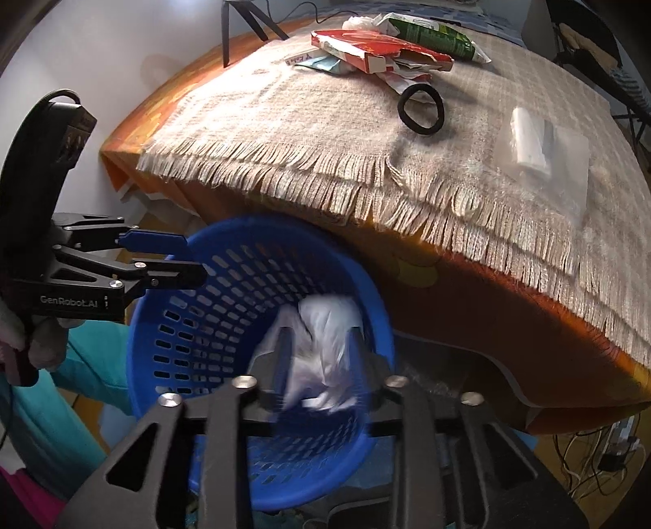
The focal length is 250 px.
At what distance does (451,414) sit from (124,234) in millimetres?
224

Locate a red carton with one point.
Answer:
(378,44)

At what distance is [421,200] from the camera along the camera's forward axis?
122mm

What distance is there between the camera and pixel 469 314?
14.5 cm

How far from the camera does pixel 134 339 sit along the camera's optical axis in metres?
0.19

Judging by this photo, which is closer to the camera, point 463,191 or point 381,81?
point 463,191

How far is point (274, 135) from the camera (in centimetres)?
17.2

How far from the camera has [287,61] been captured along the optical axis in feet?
0.69

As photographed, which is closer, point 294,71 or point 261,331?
point 294,71

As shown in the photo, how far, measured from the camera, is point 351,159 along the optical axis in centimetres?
14.3

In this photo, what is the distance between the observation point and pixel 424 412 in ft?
0.20

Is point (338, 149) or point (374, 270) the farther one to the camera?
point (374, 270)

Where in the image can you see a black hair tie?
(423,130)

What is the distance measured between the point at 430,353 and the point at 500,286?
283 millimetres

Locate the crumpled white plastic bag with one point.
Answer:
(325,337)

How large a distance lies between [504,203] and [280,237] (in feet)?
0.56

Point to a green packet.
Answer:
(431, 34)

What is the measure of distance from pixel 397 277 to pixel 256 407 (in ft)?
0.40

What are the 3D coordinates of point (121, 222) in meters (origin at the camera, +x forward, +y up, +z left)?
(0.159, 0.040, 0.167)

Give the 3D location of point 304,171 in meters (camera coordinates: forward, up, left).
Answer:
(0.149, 0.062, 0.010)

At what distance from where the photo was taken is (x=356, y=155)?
0.14m
